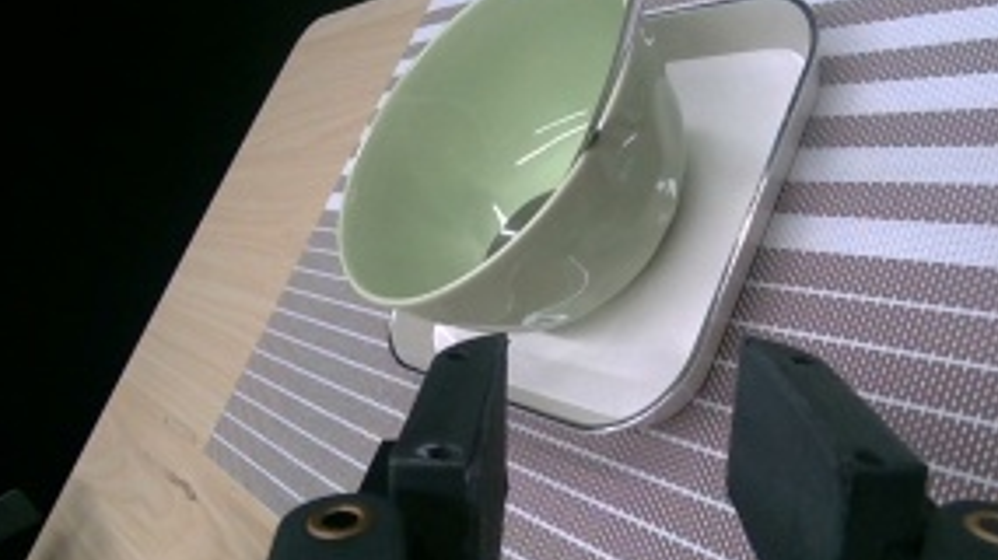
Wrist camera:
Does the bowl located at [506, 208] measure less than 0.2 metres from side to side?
Yes
